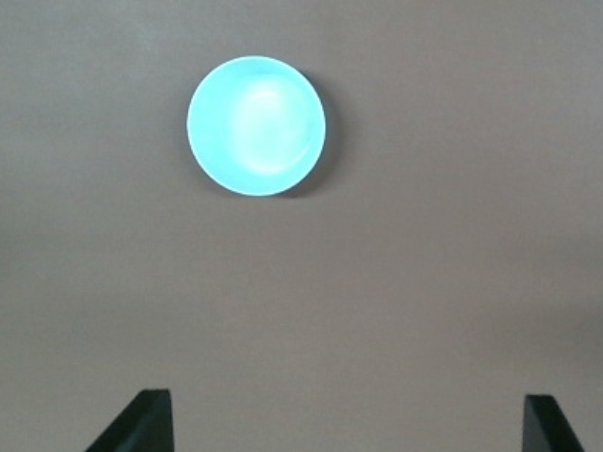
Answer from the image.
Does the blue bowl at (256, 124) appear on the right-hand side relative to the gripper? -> Nope
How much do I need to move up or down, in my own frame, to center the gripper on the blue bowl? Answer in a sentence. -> In the wrist view, the vertical jog that puts the tool tip in line with the blue bowl is 0.073 m up.
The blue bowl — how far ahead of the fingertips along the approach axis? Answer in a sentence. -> Only counting the approach direction, the blue bowl is forward of the fingertip plane by 0.402 m.
